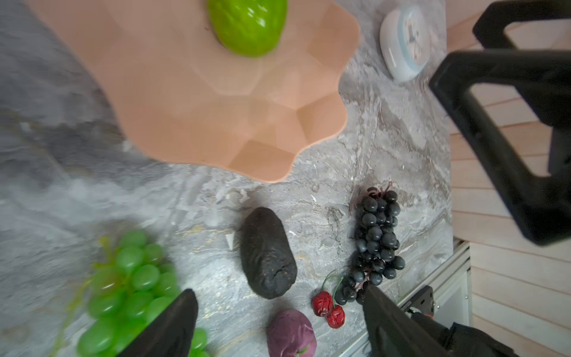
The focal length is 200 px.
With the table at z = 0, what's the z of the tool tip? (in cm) 14.0 centimetres
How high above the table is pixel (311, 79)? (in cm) 3.7 centimetres
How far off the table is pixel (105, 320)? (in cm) 4.5 centimetres
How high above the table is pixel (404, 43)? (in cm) 3.4 centimetres
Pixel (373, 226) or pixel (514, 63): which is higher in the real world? pixel (514, 63)
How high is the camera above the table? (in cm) 22.1 centimetres
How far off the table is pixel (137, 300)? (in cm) 4.6 centimetres
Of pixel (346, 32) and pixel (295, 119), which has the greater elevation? pixel (346, 32)
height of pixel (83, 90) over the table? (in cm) 0.0 centimetres
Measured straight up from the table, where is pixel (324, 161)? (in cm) 0.0 centimetres
